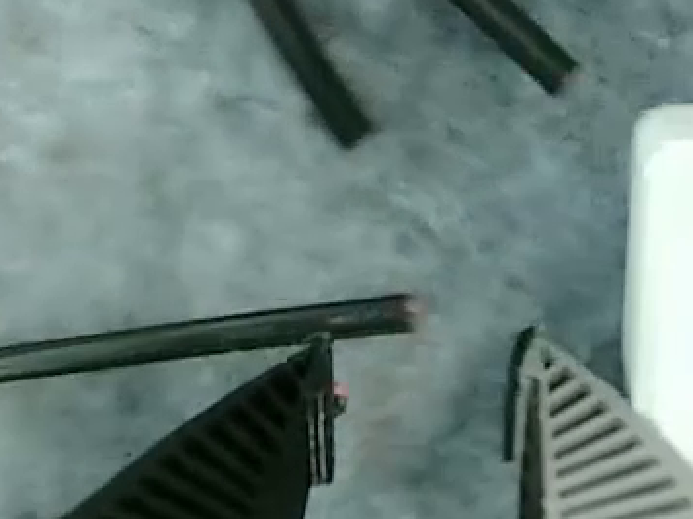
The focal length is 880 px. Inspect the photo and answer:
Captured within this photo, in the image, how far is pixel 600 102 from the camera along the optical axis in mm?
111

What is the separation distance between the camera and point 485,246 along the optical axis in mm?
121

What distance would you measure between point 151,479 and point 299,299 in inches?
1.54

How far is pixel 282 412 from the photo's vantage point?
11.5cm

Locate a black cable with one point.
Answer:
[90,348]

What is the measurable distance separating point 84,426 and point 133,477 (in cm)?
5.3

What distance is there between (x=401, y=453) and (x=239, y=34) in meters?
0.066

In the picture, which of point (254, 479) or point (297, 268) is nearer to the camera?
point (254, 479)

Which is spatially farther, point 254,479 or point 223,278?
point 223,278

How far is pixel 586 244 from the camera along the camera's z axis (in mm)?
117

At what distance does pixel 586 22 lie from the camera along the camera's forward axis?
108 mm

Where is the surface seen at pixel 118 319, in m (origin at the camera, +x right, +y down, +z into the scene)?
(-0.036, 0.009, 0.140)

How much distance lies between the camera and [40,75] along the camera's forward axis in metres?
0.131

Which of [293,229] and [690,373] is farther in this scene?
[293,229]

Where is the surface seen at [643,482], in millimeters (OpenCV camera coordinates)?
(32, 24, 94)

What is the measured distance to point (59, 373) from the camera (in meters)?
0.146

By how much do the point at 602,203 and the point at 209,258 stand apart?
2.26 inches

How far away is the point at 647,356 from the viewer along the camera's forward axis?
0.107m
